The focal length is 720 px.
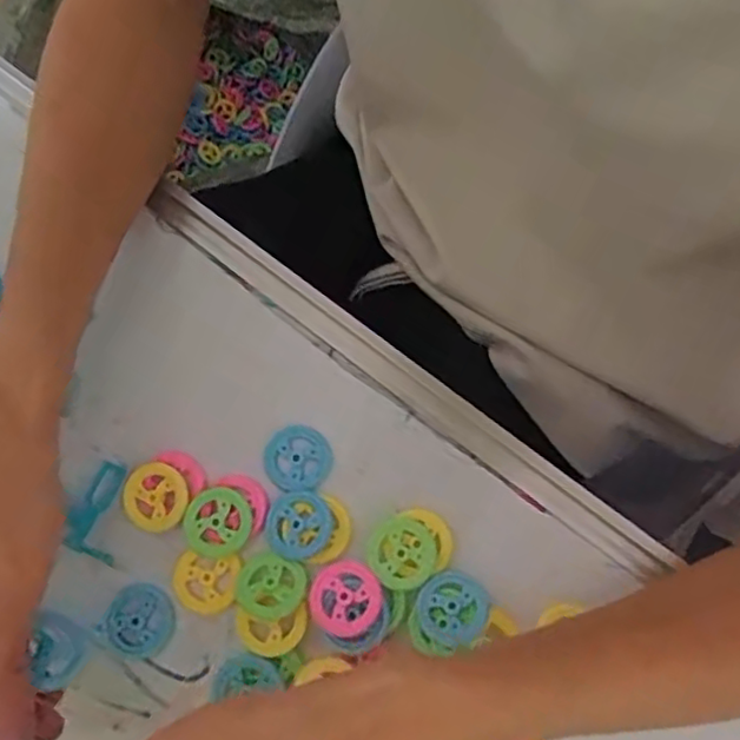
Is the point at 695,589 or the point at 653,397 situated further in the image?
the point at 653,397

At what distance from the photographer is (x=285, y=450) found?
32.9 centimetres

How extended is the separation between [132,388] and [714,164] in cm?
27.2

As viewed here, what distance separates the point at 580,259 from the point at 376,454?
0.515 ft

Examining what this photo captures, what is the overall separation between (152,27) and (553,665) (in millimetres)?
326

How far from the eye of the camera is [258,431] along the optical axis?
0.335 meters

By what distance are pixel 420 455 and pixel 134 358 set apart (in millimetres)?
143

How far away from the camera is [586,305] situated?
1.301ft

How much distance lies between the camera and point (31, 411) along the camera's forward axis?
0.254 m

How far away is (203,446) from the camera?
0.335 metres

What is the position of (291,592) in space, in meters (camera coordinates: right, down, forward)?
(-0.033, 0.094, 0.305)

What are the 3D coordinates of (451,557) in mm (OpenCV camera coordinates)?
(35, 80, 310)

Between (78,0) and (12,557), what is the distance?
0.828ft

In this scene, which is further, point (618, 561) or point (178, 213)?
point (178, 213)

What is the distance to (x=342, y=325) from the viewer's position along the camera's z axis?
346 millimetres

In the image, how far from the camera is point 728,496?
1.648ft

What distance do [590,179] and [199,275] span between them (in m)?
0.197

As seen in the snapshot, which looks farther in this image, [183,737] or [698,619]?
[698,619]

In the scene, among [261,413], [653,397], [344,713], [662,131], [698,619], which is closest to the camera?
[344,713]

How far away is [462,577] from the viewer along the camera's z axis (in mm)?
307

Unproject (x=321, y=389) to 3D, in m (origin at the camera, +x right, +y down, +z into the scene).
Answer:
(-0.023, 0.009, 0.340)

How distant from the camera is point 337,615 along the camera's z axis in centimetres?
29.8

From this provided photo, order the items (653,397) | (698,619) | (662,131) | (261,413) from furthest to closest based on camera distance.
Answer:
(653,397)
(261,413)
(662,131)
(698,619)
